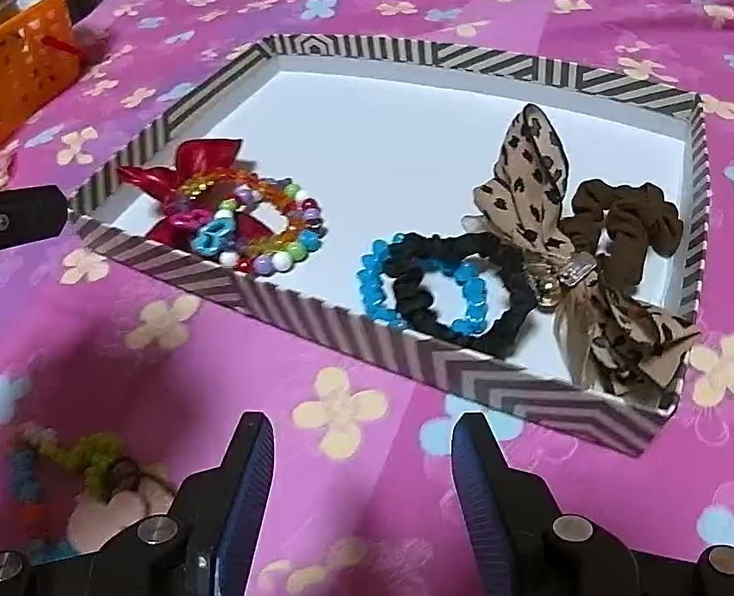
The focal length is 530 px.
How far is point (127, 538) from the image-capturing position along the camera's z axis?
73mm

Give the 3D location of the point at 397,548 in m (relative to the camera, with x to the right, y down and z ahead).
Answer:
(0.011, 0.088, 0.172)

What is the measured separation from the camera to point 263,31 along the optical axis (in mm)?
508

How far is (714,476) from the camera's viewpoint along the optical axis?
0.165 m

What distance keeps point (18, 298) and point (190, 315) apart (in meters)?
0.141

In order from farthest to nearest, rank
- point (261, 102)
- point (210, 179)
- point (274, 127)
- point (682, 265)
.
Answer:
point (261, 102)
point (274, 127)
point (210, 179)
point (682, 265)

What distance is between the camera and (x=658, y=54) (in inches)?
14.78

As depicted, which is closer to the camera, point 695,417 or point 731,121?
point 695,417

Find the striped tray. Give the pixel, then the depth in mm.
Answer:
(315, 325), 217 mm

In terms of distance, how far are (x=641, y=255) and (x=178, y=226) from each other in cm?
22.4

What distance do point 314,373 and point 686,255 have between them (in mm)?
176

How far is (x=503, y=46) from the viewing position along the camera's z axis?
386mm

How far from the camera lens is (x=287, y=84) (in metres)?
0.398

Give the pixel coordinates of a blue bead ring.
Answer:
(477, 302)

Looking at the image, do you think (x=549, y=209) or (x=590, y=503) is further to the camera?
(x=549, y=209)

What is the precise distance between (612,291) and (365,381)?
0.106m

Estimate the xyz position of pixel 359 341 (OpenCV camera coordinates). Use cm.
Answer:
(-0.3, 1.7, 20.9)

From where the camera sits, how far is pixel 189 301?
0.874 ft

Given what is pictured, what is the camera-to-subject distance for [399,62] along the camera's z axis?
0.360 m
